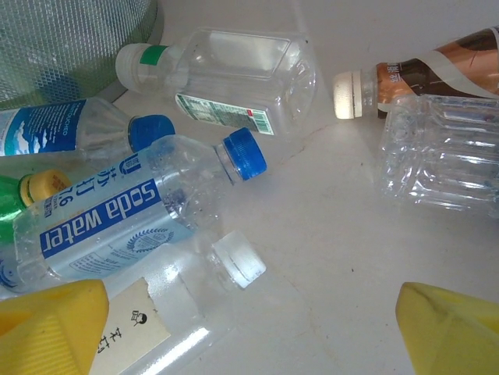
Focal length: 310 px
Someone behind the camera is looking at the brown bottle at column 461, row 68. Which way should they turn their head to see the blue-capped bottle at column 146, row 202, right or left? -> left
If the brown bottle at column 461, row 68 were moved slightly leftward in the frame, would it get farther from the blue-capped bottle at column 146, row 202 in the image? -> no
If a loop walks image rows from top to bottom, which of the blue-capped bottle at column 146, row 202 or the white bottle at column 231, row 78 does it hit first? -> the white bottle
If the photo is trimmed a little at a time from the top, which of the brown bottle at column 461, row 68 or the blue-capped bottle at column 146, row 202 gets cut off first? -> the brown bottle
